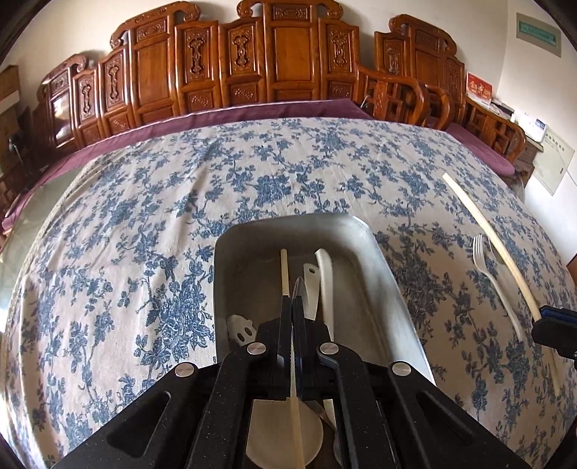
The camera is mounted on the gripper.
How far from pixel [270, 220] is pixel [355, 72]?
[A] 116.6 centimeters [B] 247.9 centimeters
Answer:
[A] 116.6 centimeters
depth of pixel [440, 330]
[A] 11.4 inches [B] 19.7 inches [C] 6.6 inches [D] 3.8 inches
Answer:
[C] 6.6 inches
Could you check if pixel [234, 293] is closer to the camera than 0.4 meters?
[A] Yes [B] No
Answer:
[A] Yes
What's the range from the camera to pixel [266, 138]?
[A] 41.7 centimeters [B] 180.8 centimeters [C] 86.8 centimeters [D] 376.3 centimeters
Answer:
[A] 41.7 centimeters
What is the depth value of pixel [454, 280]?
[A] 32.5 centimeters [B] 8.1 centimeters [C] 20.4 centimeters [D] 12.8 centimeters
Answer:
[C] 20.4 centimeters
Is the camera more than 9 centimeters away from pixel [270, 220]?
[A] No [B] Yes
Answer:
[B] Yes
